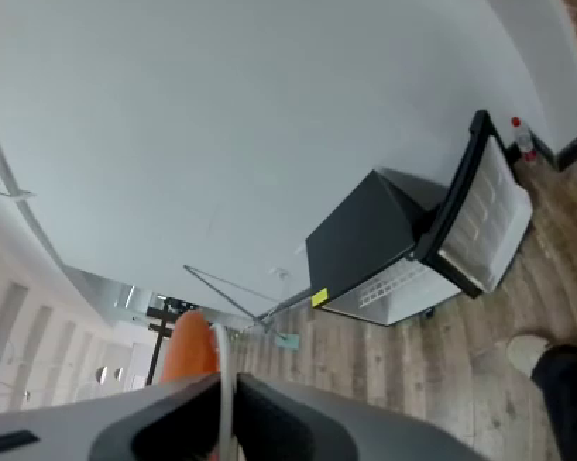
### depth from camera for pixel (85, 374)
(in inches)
approx. 127.7 inches

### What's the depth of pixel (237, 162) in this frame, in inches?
approx. 29.2 inches

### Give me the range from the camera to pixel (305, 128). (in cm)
approx. 66.2 centimeters

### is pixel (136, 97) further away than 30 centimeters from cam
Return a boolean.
true

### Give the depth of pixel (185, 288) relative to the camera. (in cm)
approx. 153.2 centimeters

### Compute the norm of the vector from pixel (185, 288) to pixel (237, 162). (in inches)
approx. 49.0 inches

